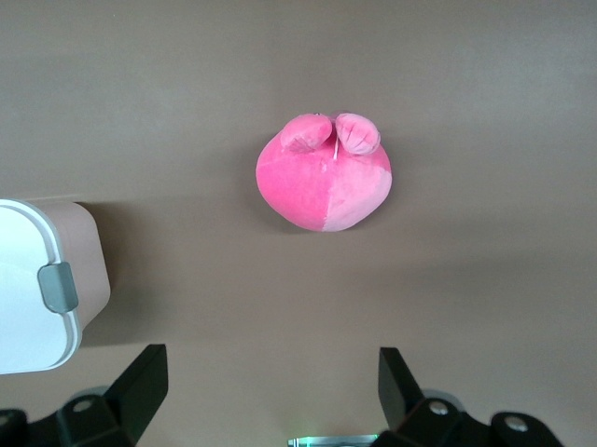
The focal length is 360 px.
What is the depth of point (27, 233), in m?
0.424
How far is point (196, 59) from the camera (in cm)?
53.8
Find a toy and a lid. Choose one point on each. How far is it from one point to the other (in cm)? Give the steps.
Toy: at (324, 172), depth ≈ 43.5 cm
Lid: at (40, 331), depth ≈ 45.4 cm
Gap across the image ≈ 41.0 cm
Depth gap = 45.4 - 43.5 = 1.9 cm
Total distance = sqrt(gap across the image^2 + depth gap^2) = sqrt(41.0^2 + 1.9^2) = 41.0 cm
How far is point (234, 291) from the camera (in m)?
0.618
